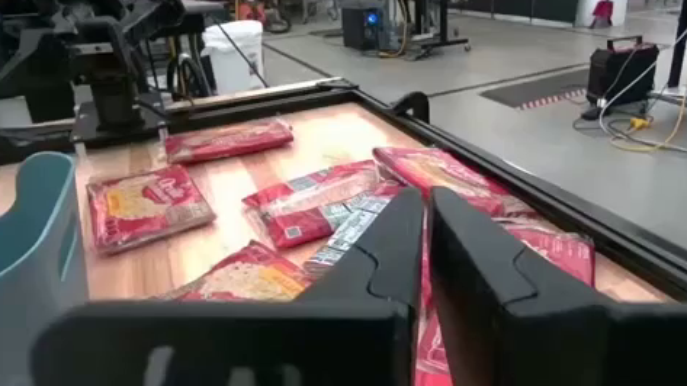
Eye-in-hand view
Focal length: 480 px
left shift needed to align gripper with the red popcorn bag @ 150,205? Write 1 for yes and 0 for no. 1
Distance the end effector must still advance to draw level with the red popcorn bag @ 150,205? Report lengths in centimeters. 32.4 cm.
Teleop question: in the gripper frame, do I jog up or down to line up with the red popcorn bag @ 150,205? Down.
